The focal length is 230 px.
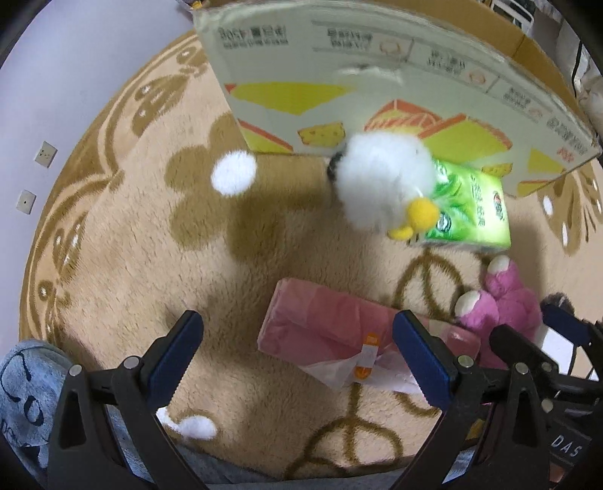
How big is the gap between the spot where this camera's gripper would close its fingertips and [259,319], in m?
0.024

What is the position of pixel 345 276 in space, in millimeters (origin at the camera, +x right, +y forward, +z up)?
(28, 137, -18)

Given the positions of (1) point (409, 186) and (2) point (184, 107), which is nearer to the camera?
(1) point (409, 186)

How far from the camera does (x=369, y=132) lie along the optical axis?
0.114 m

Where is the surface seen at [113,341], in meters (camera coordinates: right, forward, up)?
(-0.151, 0.133, -0.077)

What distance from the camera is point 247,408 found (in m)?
0.125

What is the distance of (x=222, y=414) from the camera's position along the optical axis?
0.408 feet

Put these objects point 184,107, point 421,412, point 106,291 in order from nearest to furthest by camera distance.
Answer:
point 421,412 → point 106,291 → point 184,107

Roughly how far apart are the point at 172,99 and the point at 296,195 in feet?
0.577

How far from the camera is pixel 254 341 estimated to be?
0.131 metres

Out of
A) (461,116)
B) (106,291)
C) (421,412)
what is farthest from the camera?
(106,291)

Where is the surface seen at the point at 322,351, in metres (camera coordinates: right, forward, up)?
(0.013, 0.114, -0.055)

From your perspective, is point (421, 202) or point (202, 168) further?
point (202, 168)

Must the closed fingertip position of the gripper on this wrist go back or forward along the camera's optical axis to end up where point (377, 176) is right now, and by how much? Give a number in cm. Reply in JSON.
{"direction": "back", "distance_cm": 3.3}

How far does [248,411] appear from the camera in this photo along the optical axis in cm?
12.5

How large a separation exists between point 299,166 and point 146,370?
143mm

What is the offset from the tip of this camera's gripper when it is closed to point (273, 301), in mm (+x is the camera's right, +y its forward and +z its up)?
(-13, -6, 5)

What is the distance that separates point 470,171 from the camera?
4.61 inches

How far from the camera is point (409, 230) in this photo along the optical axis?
0.123m

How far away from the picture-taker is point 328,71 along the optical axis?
0.075 meters

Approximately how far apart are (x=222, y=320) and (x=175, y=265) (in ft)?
0.159

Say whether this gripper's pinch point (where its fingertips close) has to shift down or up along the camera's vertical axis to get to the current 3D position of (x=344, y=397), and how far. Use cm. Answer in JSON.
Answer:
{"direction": "down", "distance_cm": 6.2}

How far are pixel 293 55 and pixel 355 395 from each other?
0.599ft

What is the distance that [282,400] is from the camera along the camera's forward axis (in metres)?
0.125

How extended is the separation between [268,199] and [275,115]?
5.4 cm

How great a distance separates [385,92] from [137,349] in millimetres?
222
